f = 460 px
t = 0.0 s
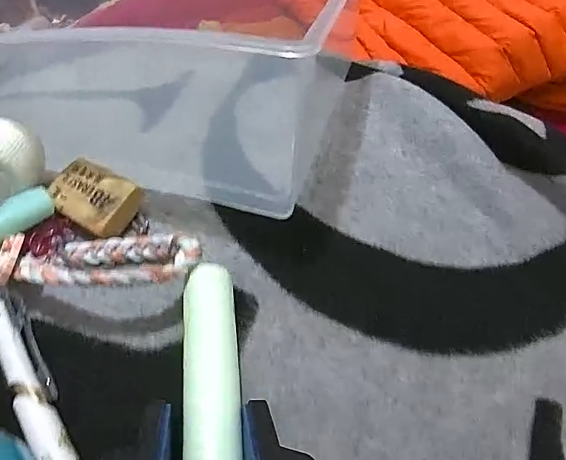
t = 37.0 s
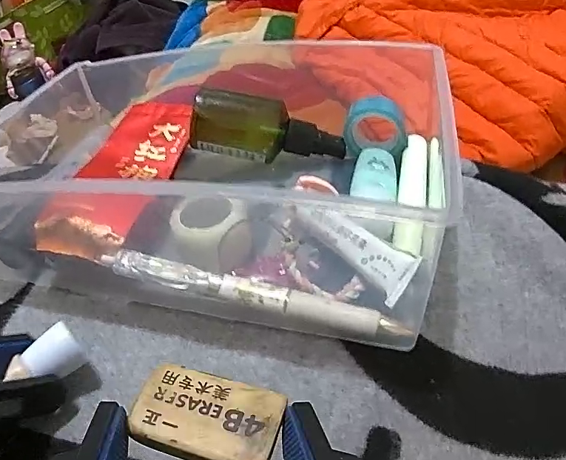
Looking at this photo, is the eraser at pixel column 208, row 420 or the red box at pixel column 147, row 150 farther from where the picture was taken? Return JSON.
{"answer": "red box"}
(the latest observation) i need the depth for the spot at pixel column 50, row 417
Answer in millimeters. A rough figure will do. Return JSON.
{"answer_mm": 164}
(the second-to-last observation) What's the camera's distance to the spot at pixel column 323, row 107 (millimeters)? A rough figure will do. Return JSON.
{"answer_mm": 181}
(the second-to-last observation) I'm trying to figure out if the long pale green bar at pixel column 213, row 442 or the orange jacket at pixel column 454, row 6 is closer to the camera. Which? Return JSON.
{"answer": "long pale green bar"}
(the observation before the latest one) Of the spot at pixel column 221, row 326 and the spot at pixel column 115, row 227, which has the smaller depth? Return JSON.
{"answer": "spot at pixel column 221, row 326"}
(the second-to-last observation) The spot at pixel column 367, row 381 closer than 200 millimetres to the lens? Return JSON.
{"answer": true}
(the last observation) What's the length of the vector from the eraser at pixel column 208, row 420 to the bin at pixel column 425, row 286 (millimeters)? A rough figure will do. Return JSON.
{"answer_mm": 86}
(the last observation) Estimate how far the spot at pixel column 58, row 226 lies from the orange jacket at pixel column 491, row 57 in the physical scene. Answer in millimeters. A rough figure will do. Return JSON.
{"answer_mm": 442}
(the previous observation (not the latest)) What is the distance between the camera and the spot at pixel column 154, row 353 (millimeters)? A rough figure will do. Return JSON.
{"answer_mm": 133}
